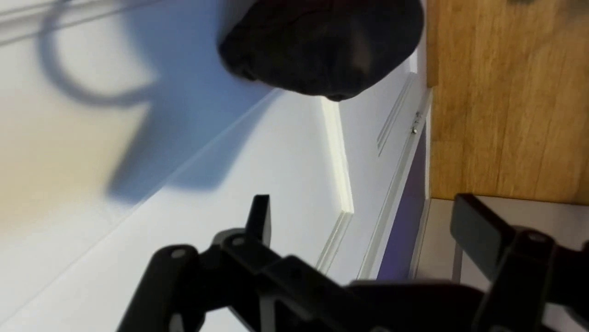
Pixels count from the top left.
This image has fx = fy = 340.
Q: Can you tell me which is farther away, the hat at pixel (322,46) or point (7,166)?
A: hat at pixel (322,46)
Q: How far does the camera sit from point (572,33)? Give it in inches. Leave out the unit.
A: 42.4
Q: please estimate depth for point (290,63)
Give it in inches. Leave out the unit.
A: 9.6
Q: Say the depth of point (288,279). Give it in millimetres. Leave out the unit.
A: 89
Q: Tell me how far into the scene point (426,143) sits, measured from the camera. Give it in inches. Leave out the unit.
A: 54.7
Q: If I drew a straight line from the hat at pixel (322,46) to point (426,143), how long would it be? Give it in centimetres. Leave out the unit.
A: 126.5
